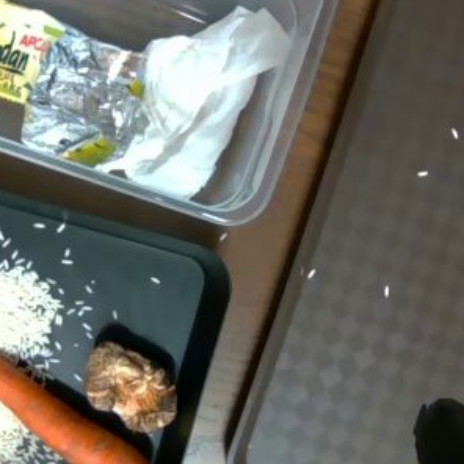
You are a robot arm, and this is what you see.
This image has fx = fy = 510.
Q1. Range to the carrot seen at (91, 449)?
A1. Approximately 301 mm.

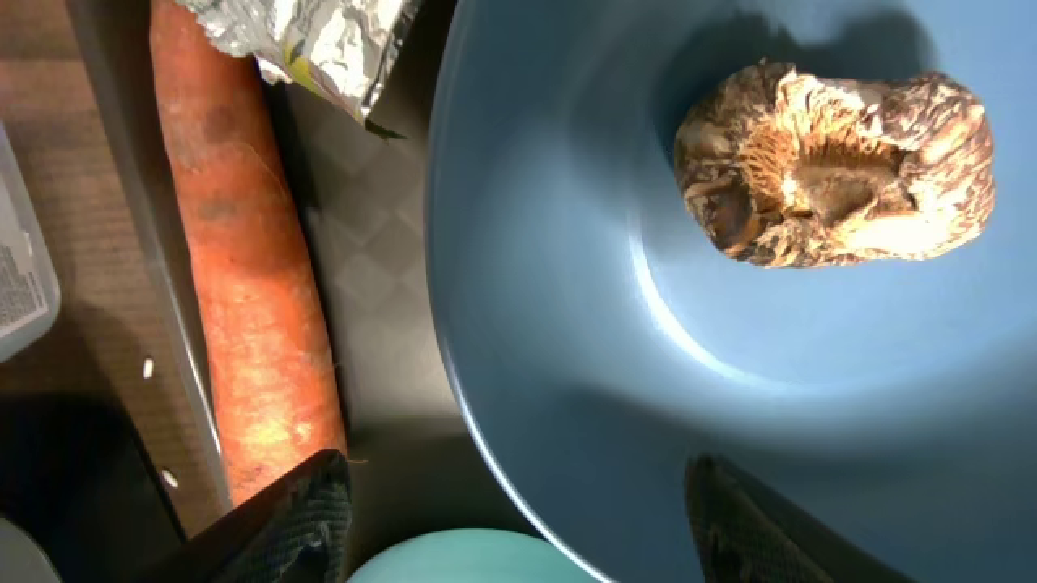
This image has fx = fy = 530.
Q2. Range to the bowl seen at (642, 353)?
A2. Approximately 148 mm.

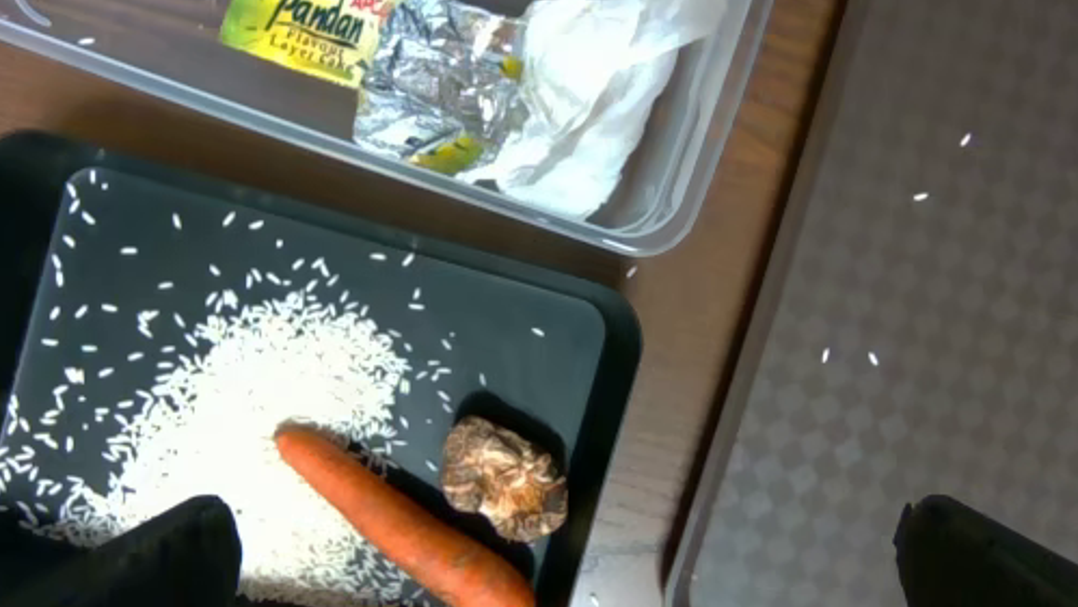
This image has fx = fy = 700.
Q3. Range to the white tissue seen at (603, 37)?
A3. Approximately 282 mm.

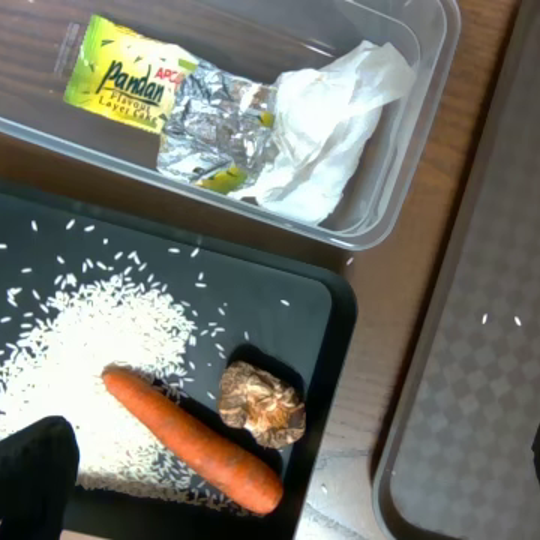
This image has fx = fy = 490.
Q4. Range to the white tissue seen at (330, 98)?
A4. Approximately 283 mm.

